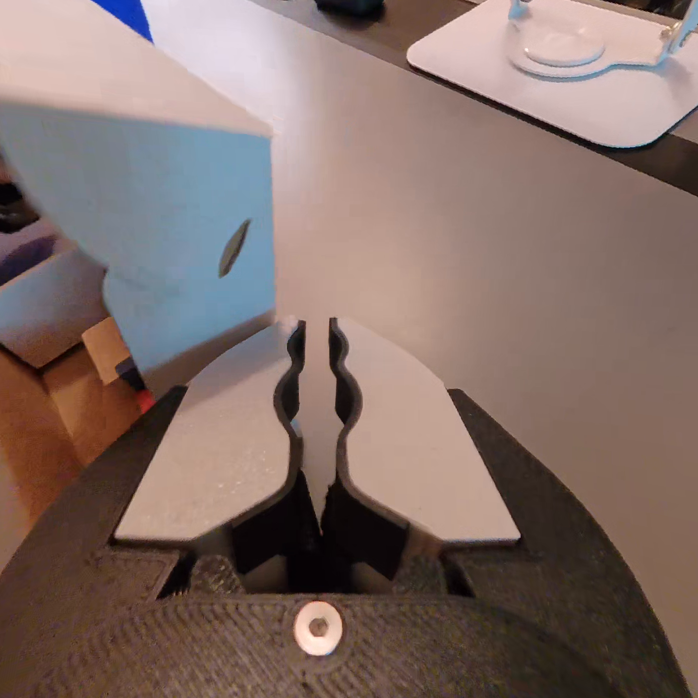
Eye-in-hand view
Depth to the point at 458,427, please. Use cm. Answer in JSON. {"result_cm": 8.7}
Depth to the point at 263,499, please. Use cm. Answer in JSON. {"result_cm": 6.9}
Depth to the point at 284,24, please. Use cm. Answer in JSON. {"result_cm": 44.3}
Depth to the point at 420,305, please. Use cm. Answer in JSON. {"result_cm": 24.6}
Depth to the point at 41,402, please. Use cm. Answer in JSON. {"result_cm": 21.5}
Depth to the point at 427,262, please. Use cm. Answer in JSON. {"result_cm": 26.3}
